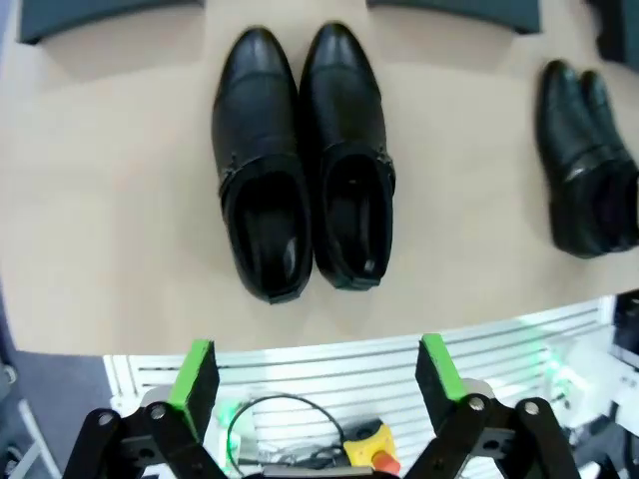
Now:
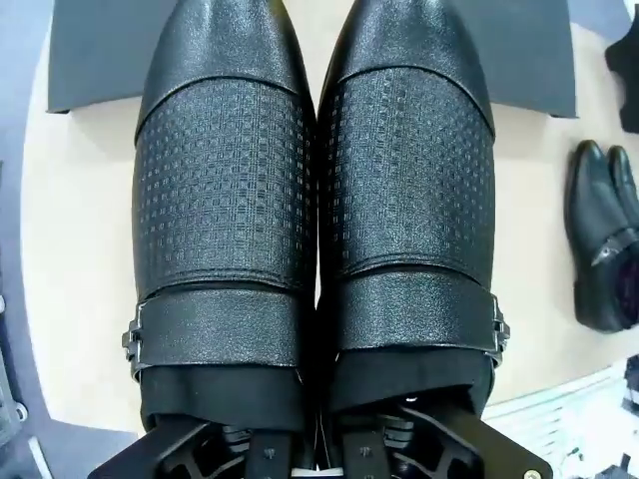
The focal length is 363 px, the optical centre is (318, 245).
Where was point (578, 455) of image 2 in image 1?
[564, 402]
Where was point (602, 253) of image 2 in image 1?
[575, 170]
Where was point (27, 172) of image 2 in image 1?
[0, 103]
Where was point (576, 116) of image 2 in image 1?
[541, 29]
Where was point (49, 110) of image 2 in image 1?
[21, 39]
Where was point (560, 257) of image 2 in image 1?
[532, 175]
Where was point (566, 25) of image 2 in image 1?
out of view
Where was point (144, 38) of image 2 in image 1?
out of view
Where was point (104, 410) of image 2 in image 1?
[65, 330]
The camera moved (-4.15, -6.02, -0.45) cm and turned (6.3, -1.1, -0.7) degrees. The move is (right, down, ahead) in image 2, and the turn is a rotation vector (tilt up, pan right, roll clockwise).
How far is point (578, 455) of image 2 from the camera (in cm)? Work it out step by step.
Same point in image 1: (564, 402)
Lens distortion: too large to triangulate
Depth ≈ 54.8 cm
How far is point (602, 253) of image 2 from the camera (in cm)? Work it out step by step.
Same point in image 1: (575, 170)
Lens distortion: too large to triangulate
Depth ≈ 36.6 cm
